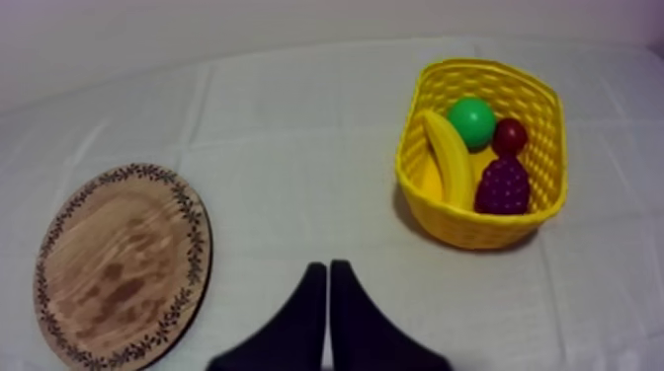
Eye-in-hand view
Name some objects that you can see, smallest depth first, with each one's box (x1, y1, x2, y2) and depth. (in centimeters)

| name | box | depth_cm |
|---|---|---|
| purple grape bunch | [474, 156, 531, 215] | 40.4 |
| round wooden board | [34, 164, 211, 370] | 43.3 |
| yellow banana | [415, 110, 474, 210] | 43.9 |
| green ball | [448, 98, 496, 150] | 44.8 |
| yellow woven basket | [395, 59, 567, 250] | 45.3 |
| small red ball | [492, 118, 528, 156] | 45.6 |

